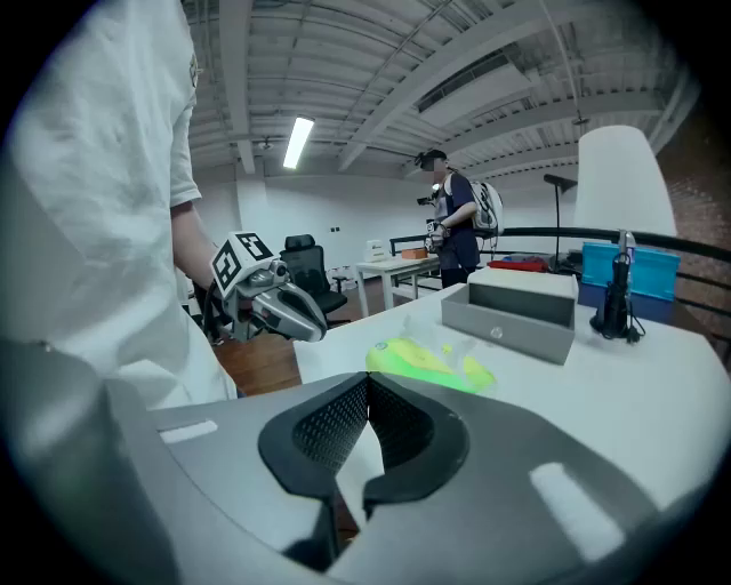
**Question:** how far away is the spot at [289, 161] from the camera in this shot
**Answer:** Around 2.26 m.

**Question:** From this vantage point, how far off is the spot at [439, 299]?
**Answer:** Around 0.49 m.

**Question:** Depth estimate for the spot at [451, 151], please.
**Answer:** Around 2.91 m.

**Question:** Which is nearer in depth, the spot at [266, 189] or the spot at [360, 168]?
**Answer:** The spot at [266, 189].

